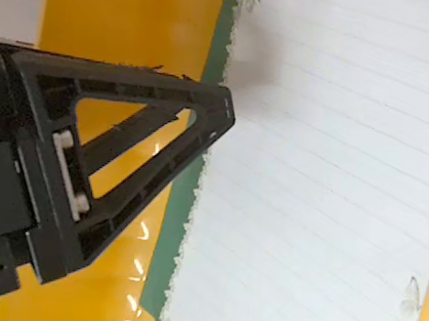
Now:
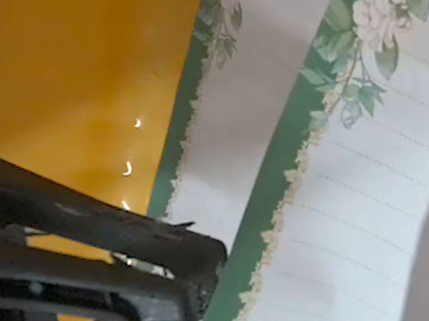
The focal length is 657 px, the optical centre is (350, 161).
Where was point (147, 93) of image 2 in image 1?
[184, 41]
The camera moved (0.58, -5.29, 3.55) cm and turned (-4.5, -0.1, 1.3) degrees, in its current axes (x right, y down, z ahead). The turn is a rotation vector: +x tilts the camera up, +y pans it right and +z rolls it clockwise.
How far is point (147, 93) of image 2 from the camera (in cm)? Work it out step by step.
In image 1: (184, 41)
Lens distortion: small, but non-square pixels can throw off triangulation
Depth by eye ≈ 28.1 cm
